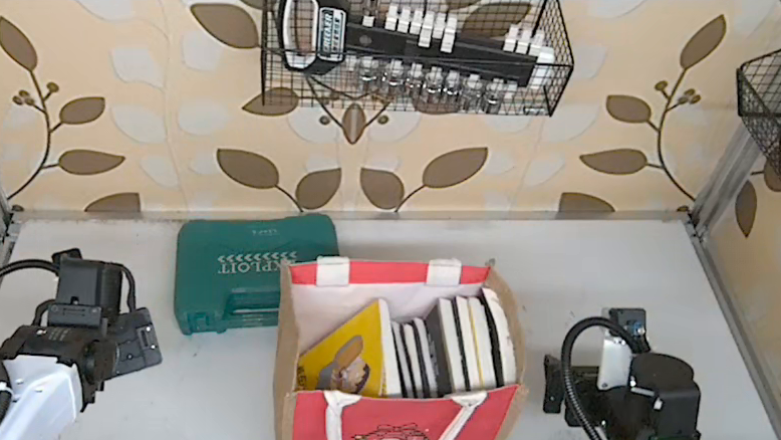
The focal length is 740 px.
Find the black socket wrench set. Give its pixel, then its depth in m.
(402, 55), 0.866 m
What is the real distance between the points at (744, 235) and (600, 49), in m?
0.397
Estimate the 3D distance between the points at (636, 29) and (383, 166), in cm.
40.1
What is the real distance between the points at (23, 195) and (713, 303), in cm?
110.2
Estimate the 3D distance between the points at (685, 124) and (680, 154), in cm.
6.7
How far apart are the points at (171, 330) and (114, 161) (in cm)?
30.1
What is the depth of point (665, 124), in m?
1.113
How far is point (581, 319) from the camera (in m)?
0.736
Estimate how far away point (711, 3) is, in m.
0.967
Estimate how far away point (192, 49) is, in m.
1.017
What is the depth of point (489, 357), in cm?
81.7
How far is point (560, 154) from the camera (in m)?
1.170
